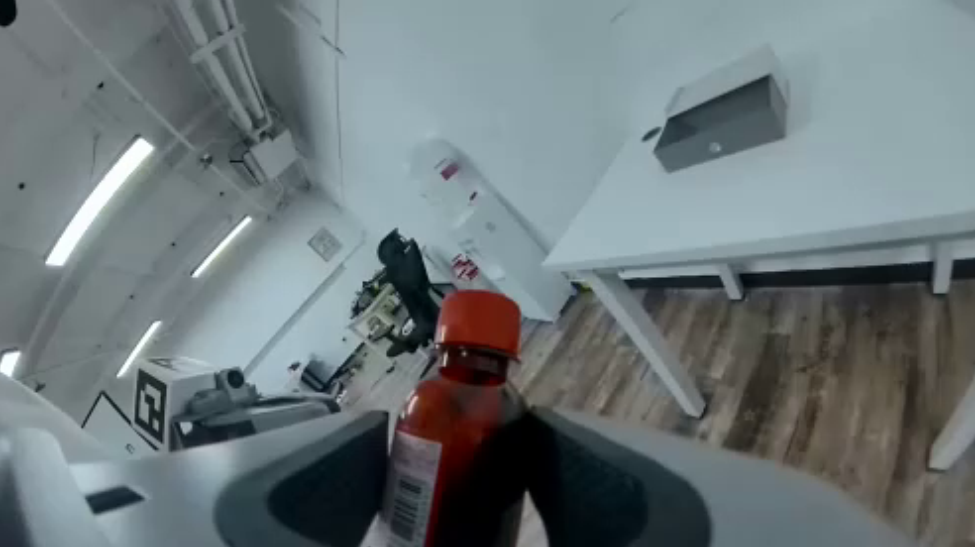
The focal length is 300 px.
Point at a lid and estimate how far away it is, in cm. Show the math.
Location: (472, 318)
Edges: (441, 313), (519, 326)
Size in the image = sqrt((519 - 441)**2 + (326 - 313)**2) = 79 px
True size ~ 2.6 cm
Depth = focal length * true size / size in the image = 300 * 2.6 / 79 = 9.9 cm
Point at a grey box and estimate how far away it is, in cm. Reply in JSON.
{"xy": [706, 127], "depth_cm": 38.4}
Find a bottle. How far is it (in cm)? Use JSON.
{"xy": [446, 524], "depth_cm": 7.3}
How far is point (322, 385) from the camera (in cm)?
397.2
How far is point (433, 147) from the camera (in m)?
1.506
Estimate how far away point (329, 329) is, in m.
4.122
